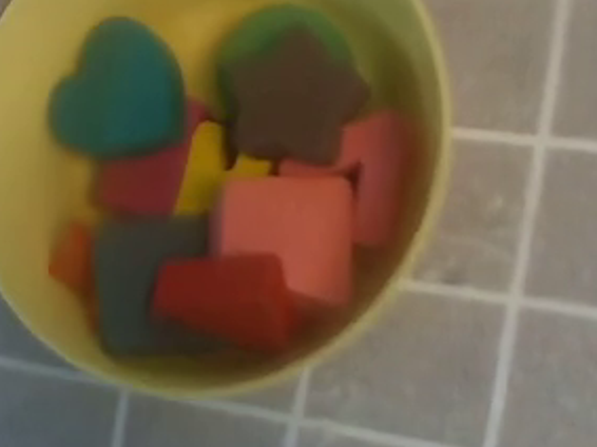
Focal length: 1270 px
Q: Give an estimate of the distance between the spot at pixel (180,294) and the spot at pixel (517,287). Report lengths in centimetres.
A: 8.5 centimetres.
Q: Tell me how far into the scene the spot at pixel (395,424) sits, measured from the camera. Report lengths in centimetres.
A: 32.9 centimetres.
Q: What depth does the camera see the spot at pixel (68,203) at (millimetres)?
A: 341 millimetres.
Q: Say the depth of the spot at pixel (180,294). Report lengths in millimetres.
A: 306 millimetres.
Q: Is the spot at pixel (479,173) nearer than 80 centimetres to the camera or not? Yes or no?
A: Yes.
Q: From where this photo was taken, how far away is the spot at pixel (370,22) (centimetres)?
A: 32.8 centimetres.
